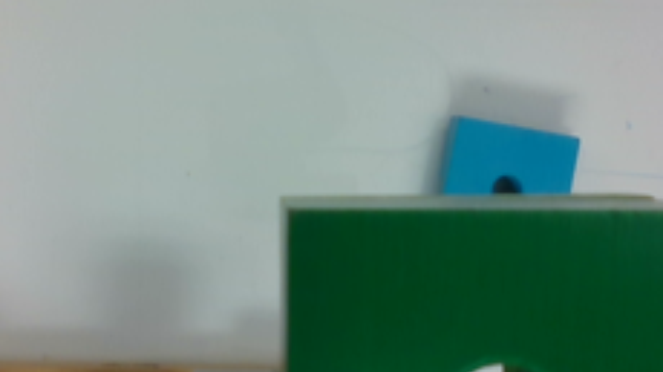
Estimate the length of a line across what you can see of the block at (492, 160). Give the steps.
Physical size ~ 7.0 cm
Edges: (445, 153), (573, 174)
Size in the image = sqrt((573 - 445)**2 + (174 - 153)**2) = 130 px
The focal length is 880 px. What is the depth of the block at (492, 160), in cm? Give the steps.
Depth = focal length * physical size / size in the image = 880 * 7.0 / 130 = 47.4 cm
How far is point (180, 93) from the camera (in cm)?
50.2
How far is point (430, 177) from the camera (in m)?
0.509
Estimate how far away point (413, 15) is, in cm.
50.5
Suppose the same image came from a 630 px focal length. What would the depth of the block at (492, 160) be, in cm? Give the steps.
Depth = focal length * physical size / size in the image = 630 * 7.0 / 130 = 33.9 cm
